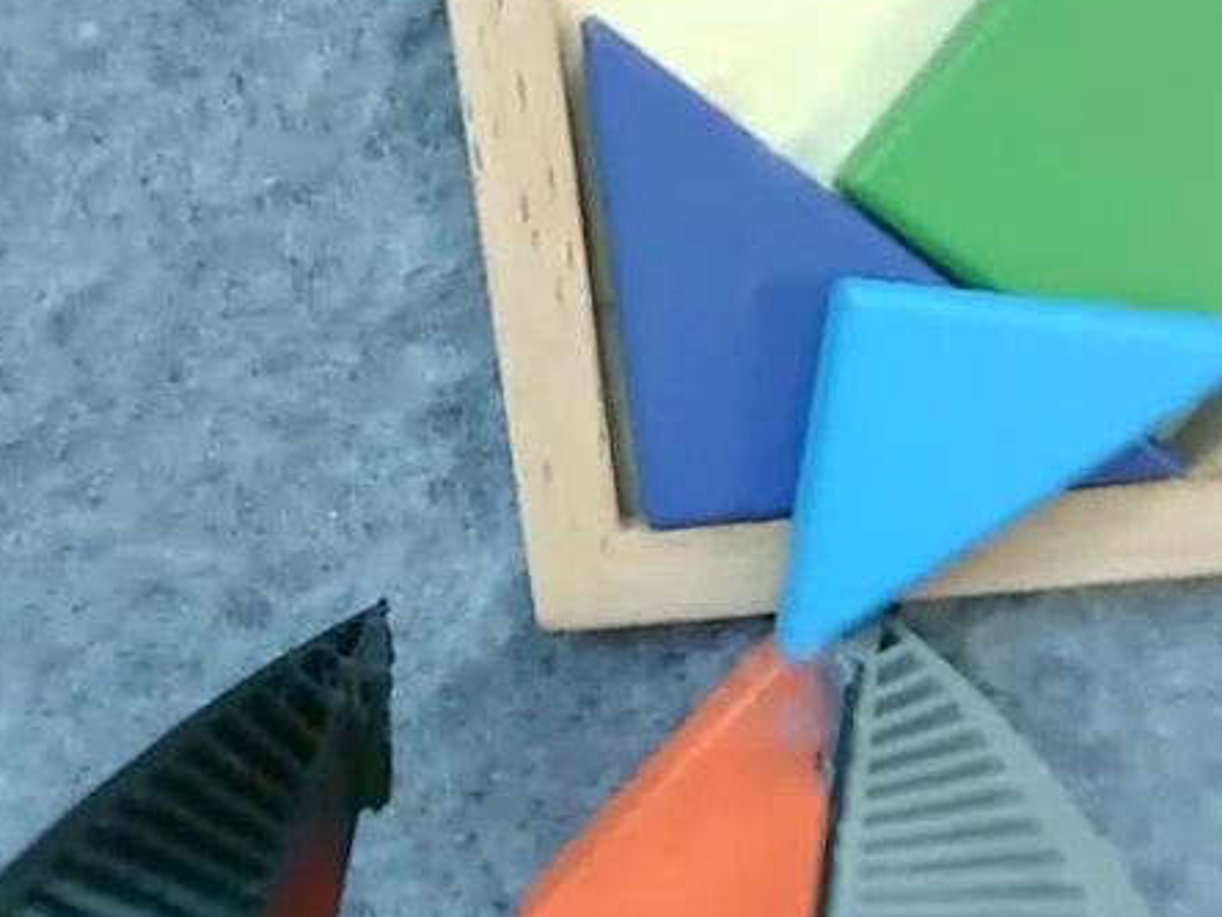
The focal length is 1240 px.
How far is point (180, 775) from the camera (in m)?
0.100
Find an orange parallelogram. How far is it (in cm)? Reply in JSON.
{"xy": [678, 896], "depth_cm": 12.9}
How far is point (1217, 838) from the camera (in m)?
0.128
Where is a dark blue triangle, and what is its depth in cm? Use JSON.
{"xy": [700, 331], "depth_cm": 11.5}
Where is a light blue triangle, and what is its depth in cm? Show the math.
Location: (975, 428)
Opposite edges: (897, 285), (1039, 505)
Size in the image = √((1039 - 897)² + (505 - 285)²) = 262 px
Real size ≈ 2.2 cm
Distance from the camera = focal length × real size / size in the image = 1240 × 2.2 / 262 = 10.4 cm
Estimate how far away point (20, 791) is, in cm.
14.7
